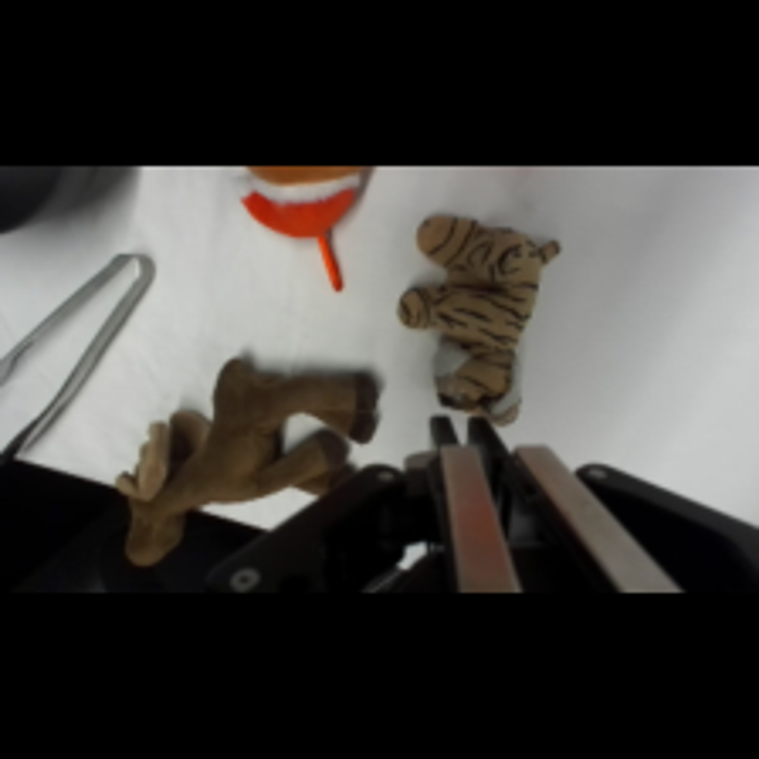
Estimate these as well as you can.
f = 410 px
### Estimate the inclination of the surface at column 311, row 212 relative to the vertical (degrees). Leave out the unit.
43

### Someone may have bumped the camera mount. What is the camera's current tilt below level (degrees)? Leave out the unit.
72

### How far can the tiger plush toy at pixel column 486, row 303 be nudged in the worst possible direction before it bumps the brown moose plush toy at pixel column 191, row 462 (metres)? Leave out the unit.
0.046

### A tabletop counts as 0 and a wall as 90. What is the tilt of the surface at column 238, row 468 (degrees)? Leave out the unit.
2

